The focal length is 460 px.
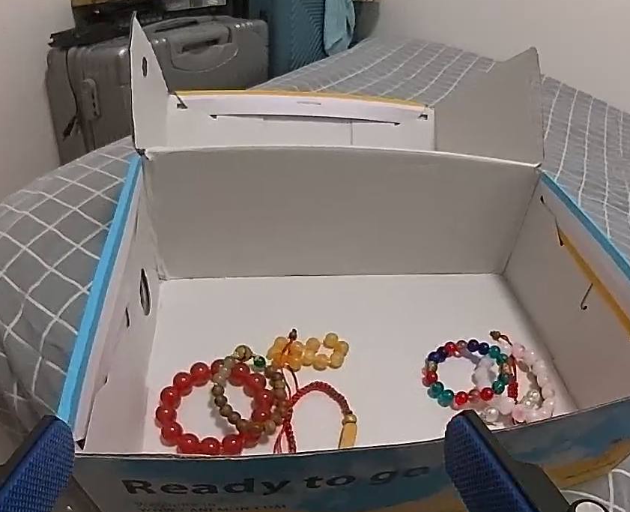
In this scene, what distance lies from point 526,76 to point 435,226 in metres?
0.181

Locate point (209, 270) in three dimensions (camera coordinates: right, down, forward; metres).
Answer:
(-0.088, 0.011, 0.379)

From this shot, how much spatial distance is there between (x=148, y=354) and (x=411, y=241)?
0.771 ft

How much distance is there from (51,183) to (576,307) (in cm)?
56.7

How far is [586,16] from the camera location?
1.008 meters

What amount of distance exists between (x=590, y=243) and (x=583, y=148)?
74.2 centimetres

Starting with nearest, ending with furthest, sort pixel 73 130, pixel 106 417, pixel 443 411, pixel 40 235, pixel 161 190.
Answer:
pixel 106 417 → pixel 443 411 → pixel 161 190 → pixel 40 235 → pixel 73 130

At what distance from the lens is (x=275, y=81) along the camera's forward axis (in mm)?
947

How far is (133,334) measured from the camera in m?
0.263

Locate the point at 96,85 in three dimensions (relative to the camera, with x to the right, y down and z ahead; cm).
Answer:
(-37.6, -31.2, 71.2)

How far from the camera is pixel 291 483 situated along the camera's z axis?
16.4 centimetres

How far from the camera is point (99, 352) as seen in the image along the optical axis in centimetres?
18.7

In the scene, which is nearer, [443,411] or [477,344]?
[443,411]

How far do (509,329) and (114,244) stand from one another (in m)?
0.319

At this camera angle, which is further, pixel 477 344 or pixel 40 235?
pixel 40 235

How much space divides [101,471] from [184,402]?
0.469ft

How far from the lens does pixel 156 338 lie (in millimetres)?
325

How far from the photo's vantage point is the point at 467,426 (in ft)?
0.327

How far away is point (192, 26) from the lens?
0.845m

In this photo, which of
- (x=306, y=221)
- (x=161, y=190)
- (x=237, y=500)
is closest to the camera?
(x=237, y=500)

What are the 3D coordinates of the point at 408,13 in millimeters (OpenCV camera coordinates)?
(309, -756, 1280)

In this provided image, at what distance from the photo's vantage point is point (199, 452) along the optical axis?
25.2 centimetres

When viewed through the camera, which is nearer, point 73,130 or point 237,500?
point 237,500
